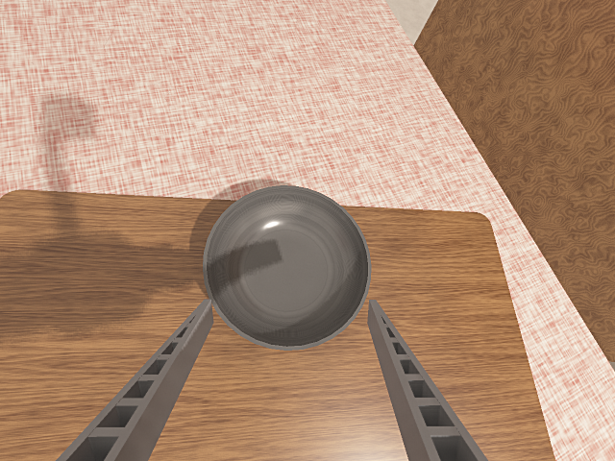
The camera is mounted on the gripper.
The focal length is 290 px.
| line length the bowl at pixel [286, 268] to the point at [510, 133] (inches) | 21 |
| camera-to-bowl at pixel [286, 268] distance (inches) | 11 |
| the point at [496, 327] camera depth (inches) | 12 |
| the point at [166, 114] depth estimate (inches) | 13 |
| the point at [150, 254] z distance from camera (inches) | 11 |
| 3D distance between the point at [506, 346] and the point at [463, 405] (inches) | 3 |
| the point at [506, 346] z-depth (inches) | 12 |
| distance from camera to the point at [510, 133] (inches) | 22 |
